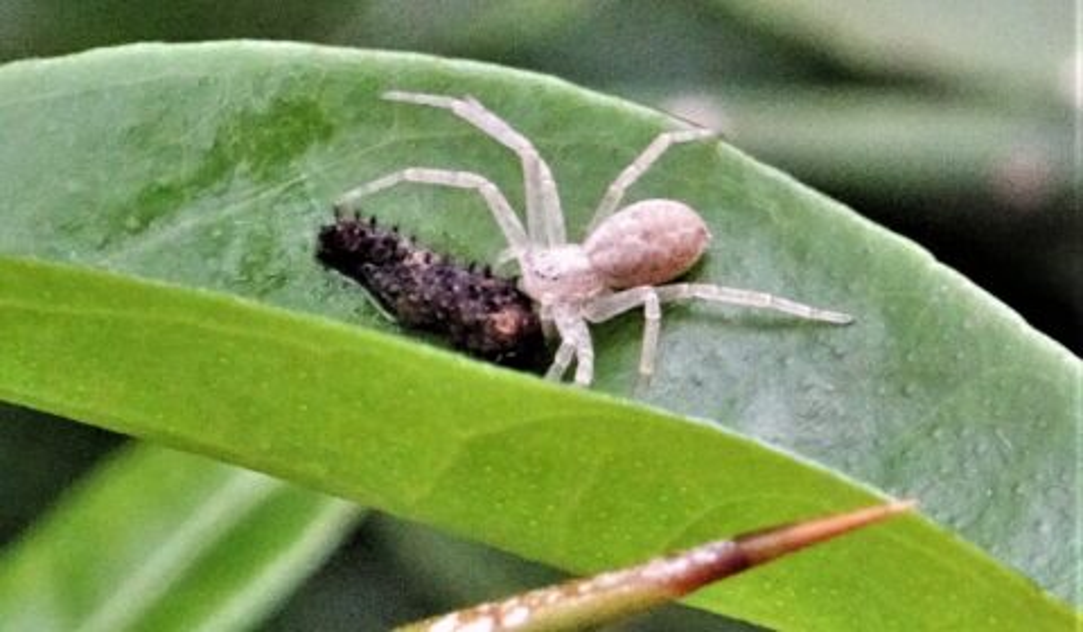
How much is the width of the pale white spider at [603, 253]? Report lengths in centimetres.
1 centimeter
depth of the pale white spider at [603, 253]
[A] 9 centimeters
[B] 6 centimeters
A
